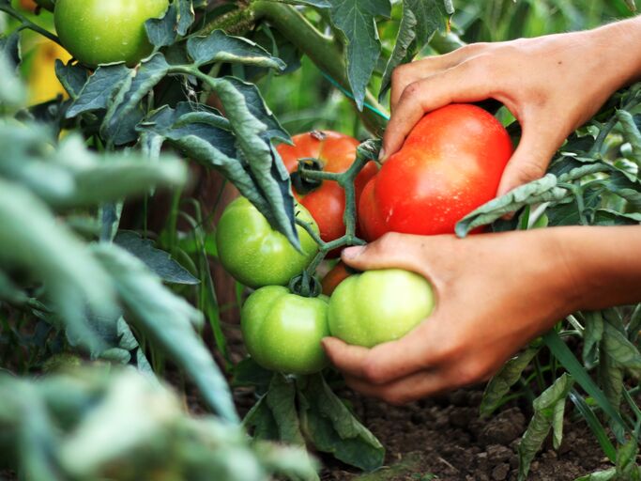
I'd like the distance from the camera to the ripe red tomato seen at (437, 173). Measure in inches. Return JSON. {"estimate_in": 29.1}
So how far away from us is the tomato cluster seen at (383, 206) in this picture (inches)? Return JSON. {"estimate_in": 30.0}
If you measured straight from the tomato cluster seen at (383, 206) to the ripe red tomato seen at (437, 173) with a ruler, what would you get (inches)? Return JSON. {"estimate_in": 1.7}
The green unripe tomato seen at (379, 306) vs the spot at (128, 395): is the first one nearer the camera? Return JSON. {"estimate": false}
